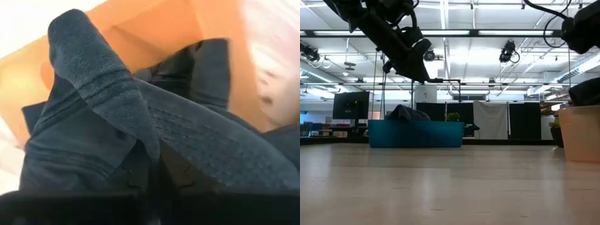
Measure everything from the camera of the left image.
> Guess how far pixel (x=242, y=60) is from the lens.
19.8 cm
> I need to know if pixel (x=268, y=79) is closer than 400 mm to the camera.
yes
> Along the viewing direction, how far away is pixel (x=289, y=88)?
20.7 cm
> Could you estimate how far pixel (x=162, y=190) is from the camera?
7.9 cm
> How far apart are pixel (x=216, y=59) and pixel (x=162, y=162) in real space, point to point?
13.9 cm
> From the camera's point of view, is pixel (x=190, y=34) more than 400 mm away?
no
